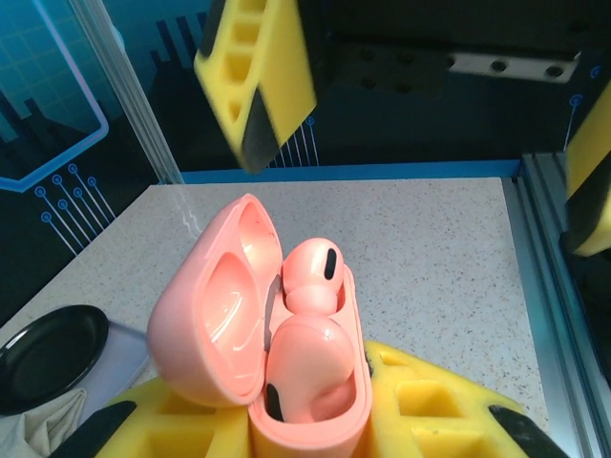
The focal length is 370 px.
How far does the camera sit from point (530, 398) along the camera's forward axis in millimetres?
323

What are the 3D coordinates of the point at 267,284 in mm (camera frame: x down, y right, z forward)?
(13, -8, 84)

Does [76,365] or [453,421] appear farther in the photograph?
[76,365]

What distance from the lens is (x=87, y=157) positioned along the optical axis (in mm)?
681

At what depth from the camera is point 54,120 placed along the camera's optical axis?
2.046 ft

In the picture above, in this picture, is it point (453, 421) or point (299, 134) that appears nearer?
point (453, 421)

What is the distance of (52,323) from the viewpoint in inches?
19.66

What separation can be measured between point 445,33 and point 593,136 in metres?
0.066

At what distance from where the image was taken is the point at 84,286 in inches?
22.94

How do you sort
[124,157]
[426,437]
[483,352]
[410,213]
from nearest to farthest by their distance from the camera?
1. [426,437]
2. [483,352]
3. [410,213]
4. [124,157]

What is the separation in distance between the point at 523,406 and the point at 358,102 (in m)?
0.506

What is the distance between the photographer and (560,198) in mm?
518

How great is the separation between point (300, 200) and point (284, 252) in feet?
0.429

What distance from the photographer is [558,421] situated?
31.1 cm

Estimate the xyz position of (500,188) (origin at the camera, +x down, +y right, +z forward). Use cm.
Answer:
(-6.1, 29.7, 56.1)

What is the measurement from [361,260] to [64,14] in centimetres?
65.4

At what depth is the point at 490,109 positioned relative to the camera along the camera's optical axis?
1.935 feet

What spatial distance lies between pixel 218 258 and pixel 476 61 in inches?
5.41

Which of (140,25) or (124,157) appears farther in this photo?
(124,157)

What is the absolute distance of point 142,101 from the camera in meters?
0.755

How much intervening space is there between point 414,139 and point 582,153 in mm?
580

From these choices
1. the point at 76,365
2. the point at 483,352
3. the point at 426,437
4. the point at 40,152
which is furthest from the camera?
the point at 40,152

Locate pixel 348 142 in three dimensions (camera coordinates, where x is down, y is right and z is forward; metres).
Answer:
(-0.162, 0.082, 0.700)
